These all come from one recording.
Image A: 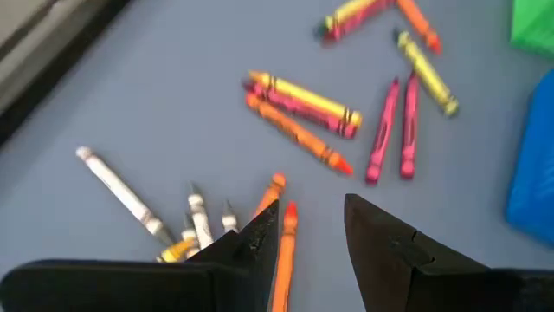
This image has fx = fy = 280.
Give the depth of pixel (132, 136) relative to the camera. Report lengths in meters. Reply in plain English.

It's 0.198 m away.

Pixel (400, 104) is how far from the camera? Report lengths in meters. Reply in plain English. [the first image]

Roughly 0.217 m.

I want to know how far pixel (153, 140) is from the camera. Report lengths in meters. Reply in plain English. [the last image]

It's about 0.197 m away.

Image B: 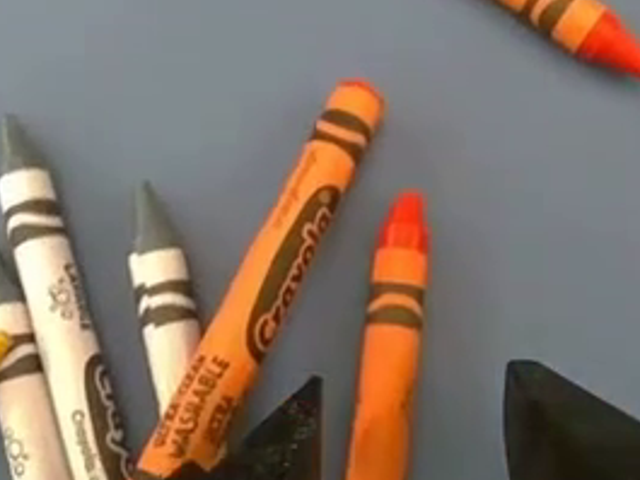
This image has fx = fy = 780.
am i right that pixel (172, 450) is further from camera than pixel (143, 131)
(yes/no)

no

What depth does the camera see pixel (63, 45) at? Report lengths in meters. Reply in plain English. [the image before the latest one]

Looks like 0.210 m.

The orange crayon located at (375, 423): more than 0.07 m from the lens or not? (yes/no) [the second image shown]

yes

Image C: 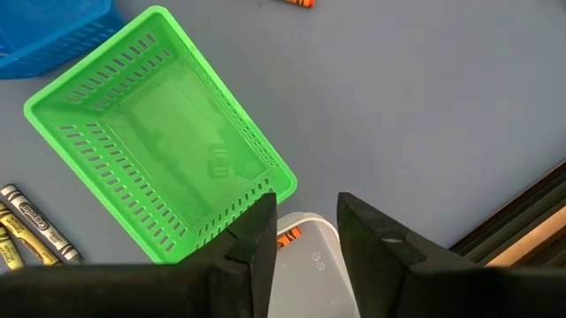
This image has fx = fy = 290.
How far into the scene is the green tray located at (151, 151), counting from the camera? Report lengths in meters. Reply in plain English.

The depth is 0.243 m.

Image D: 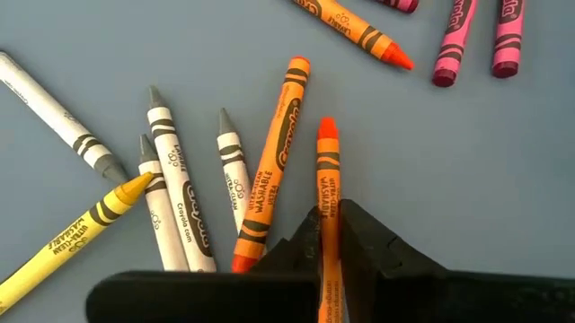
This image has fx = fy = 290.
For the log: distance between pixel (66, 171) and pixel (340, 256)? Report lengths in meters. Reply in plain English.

Estimated: 0.111 m.

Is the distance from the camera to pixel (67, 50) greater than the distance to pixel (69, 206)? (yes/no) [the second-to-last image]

no

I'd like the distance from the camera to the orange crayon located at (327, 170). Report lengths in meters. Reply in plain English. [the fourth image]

The orange crayon located at (327, 170) sits about 0.103 m away.

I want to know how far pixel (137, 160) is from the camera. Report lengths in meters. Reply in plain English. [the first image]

That's 0.191 m.

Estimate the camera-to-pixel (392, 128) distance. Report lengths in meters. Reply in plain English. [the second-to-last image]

Roughly 0.256 m.

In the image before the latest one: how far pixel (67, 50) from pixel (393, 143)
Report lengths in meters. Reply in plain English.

About 0.270 m apart.

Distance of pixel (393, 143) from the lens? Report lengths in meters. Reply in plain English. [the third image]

Depth: 0.257 m.

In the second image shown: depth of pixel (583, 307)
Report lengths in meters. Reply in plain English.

It's 0.120 m away.

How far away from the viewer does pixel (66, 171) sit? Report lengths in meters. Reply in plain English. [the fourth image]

Around 0.115 m.

